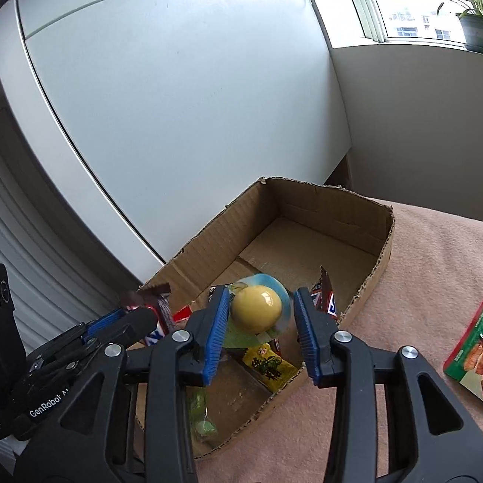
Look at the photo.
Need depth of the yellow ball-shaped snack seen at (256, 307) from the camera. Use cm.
10.9 cm
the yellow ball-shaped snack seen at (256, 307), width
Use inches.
1.0 in
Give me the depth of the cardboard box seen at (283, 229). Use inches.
11.1 in
